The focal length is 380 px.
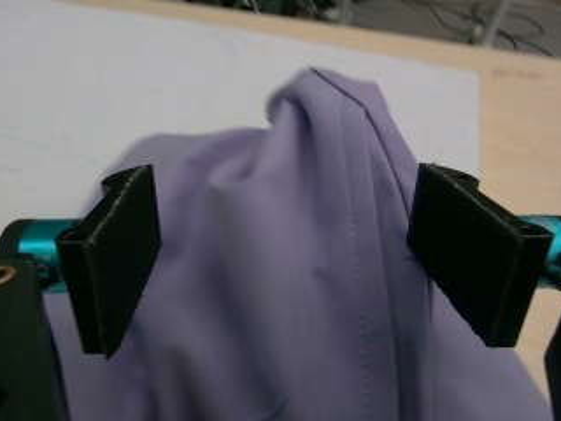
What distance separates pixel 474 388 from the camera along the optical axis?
0.504 feet

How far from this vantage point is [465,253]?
3.48 inches

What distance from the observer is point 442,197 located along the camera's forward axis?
9.7 centimetres

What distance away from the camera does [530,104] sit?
1.100 feet

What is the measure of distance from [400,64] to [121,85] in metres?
0.234

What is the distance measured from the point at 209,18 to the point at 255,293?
1.148 ft

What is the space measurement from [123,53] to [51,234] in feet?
1.000

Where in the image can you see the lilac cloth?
[304,290]

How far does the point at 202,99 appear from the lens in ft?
0.956

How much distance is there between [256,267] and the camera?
132 millimetres

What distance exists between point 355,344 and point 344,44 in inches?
12.84

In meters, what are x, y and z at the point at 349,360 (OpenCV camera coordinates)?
(0.023, 0.050, 0.129)

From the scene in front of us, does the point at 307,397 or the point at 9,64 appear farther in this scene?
the point at 9,64

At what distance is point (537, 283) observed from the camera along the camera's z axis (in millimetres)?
77

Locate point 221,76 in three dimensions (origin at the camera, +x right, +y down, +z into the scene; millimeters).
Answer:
(-49, -111, 312)

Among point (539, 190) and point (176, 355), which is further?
point (539, 190)

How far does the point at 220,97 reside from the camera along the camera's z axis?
0.962 feet

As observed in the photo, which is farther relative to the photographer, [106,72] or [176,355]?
[106,72]
